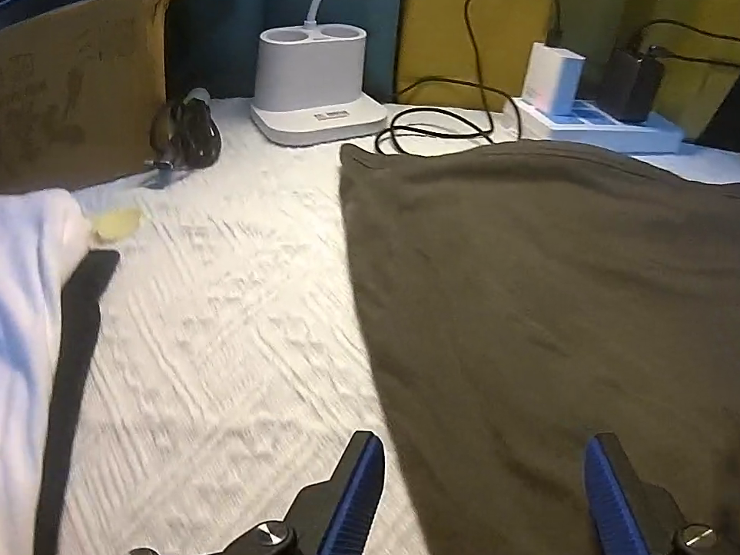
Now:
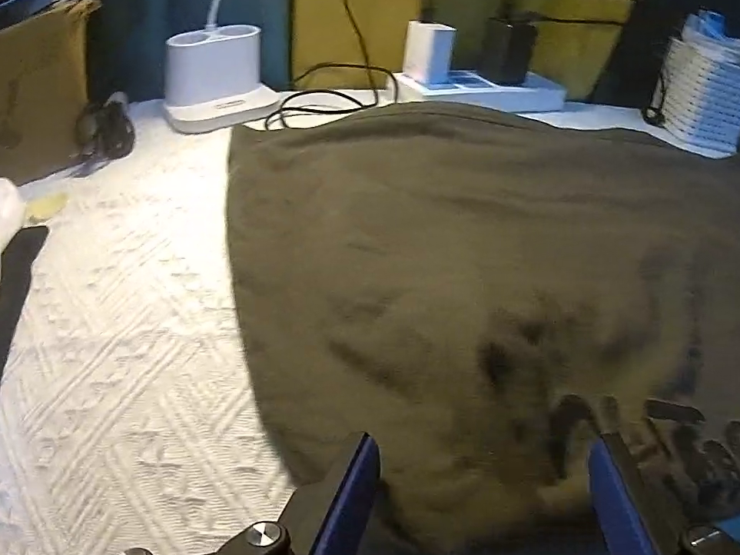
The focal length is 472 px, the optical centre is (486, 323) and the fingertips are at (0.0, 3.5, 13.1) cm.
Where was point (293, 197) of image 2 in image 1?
[424, 250]
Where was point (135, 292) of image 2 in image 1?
[242, 361]
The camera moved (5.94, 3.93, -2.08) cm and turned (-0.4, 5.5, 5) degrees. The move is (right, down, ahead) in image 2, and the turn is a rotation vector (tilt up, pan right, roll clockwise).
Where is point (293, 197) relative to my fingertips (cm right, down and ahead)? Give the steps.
Match in image 1: (424, 250)
Lens distortion: too large to triangulate
Estimated depth ≈ 24.6 cm
Right of the camera ≈ -11.0 cm
Down from the camera ≈ -7.2 cm
Offset = (right, down, depth) - fingertips = (-11.0, -7.2, 24.6) - (0.0, 3.5, 13.1) = (-11.0, -10.7, 11.5) cm
Between the fingers? no
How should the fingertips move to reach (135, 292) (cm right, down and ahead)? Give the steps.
Match in image 1: (242, 361)
Lens distortion: too large to triangulate
Estimated depth ≈ 18.7 cm
Right of the camera ≈ -17.5 cm
Down from the camera ≈ -1.5 cm
Offset = (right, down, depth) - fingertips = (-17.5, -1.5, 18.7) - (0.0, 3.5, 13.1) = (-17.5, -5.0, 5.6) cm
Between the fingers? no
